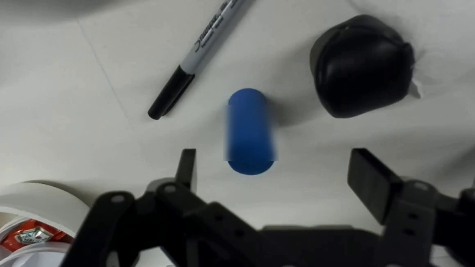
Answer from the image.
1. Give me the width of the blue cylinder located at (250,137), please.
2.6cm
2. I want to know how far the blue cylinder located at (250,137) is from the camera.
17.2cm
